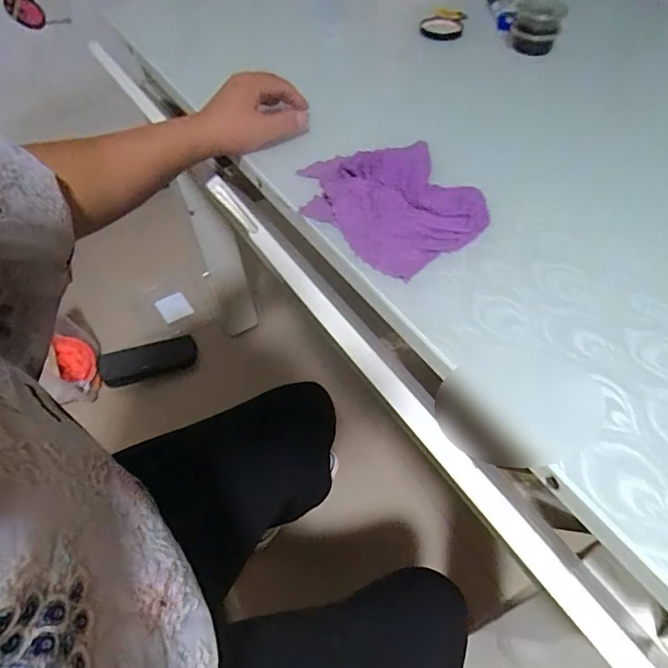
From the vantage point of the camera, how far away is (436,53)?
74.5 centimetres

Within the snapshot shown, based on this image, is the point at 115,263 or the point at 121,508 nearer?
the point at 121,508

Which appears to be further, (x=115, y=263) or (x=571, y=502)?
(x=115, y=263)

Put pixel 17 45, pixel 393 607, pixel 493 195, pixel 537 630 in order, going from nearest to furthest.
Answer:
pixel 393 607
pixel 537 630
pixel 493 195
pixel 17 45

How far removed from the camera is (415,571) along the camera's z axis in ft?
1.828

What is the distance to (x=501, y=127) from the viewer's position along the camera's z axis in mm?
929

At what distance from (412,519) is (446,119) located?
837mm

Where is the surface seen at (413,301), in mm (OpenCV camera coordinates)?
(66, -26, 382)

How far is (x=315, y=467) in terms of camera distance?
0.597 metres

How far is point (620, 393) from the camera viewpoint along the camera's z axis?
1.027 feet

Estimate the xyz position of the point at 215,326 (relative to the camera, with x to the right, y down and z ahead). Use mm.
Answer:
(-336, -20, 1400)

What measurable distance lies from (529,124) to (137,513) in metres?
0.917

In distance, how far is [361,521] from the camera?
1.009 m

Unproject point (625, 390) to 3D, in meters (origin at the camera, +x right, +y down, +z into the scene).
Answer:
(0.203, 0.039, 0.314)

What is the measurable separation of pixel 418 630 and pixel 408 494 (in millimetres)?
517

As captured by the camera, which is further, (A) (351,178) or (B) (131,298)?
(B) (131,298)

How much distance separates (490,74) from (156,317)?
3.541 ft

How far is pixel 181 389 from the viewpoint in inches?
55.41

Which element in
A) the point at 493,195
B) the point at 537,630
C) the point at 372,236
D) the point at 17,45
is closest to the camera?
the point at 372,236

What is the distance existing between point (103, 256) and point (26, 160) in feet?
3.565

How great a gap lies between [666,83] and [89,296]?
4.632 ft

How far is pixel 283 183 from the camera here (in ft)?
1.619

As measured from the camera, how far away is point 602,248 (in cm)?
104.2
